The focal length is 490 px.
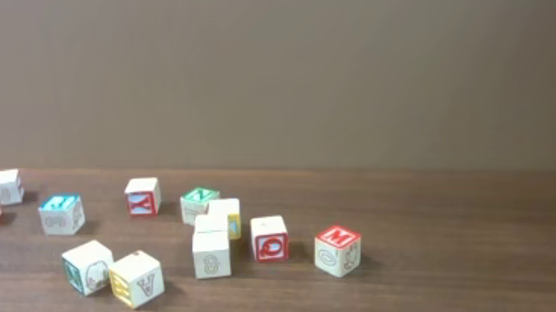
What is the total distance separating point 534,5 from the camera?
533mm

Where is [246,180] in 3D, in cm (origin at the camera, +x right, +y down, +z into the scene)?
(-3.7, 3.1, 60.5)

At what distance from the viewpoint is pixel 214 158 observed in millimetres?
642

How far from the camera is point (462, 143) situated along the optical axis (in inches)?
23.77

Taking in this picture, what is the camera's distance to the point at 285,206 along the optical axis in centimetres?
53.8

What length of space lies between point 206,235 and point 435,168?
0.329 m

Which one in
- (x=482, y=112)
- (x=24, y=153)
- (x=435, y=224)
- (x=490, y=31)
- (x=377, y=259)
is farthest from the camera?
(x=24, y=153)

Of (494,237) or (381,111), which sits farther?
(381,111)

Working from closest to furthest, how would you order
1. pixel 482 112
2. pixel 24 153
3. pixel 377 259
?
pixel 377 259 < pixel 482 112 < pixel 24 153

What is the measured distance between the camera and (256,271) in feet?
1.404

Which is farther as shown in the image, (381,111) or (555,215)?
(381,111)

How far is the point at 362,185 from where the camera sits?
580 millimetres

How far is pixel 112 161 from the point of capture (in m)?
0.657

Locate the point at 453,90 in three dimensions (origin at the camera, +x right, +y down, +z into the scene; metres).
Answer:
(0.211, -0.079, 0.579)

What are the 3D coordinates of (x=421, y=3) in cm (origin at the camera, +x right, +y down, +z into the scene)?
(16.1, -16.9, 54.4)

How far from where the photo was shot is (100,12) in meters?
0.580

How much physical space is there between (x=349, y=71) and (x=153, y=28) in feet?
0.758

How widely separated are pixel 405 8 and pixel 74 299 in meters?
0.440

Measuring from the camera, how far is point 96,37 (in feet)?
1.943

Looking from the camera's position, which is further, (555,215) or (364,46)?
(364,46)

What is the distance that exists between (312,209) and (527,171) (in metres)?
0.289

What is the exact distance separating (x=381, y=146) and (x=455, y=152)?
9.5cm

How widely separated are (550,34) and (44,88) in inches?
23.70
